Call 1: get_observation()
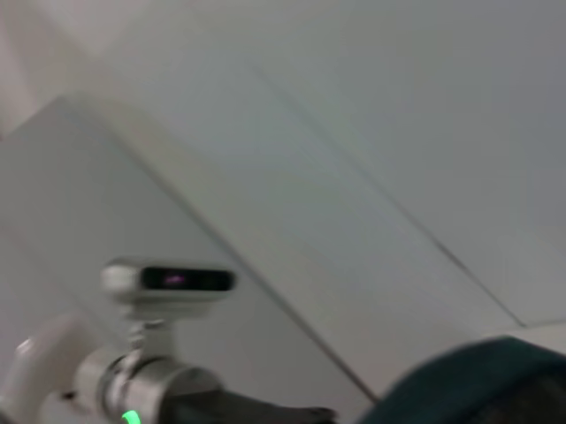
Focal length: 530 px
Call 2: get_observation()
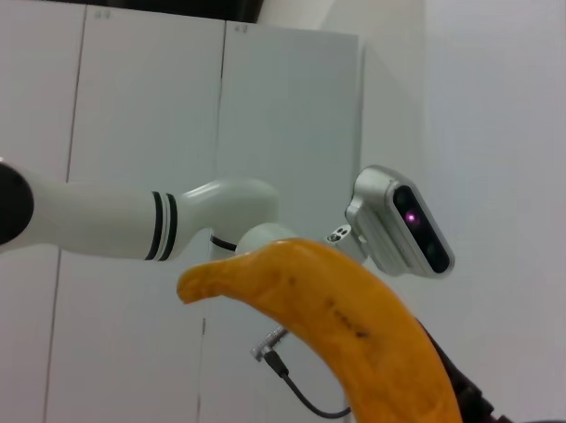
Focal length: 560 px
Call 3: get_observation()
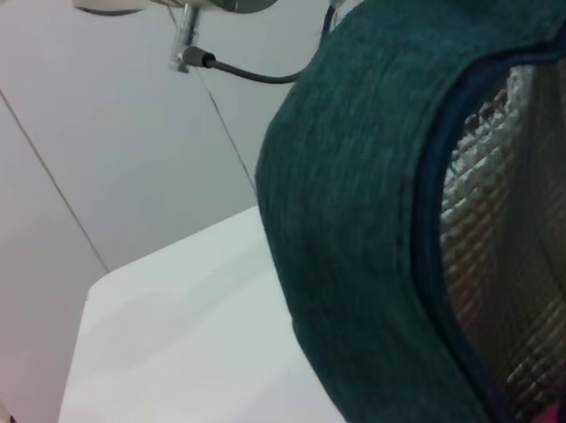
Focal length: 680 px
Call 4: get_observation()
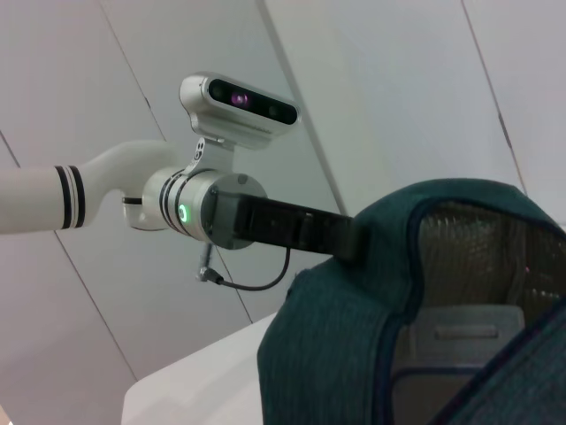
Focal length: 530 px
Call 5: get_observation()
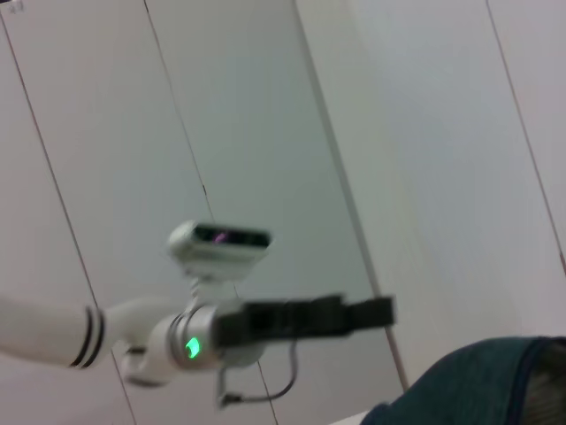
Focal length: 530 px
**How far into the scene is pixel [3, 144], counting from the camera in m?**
1.39

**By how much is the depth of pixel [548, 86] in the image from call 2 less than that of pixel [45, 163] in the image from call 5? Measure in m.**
0.72

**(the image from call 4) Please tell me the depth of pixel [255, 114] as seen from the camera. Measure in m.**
0.40

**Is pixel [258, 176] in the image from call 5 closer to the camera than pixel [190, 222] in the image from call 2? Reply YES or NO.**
NO

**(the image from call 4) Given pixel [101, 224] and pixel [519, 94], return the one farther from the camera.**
pixel [101, 224]

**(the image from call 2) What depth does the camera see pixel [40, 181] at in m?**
0.39

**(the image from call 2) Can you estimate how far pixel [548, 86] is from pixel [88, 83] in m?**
1.04

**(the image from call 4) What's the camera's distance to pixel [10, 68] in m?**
1.32

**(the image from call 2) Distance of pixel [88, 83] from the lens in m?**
1.35

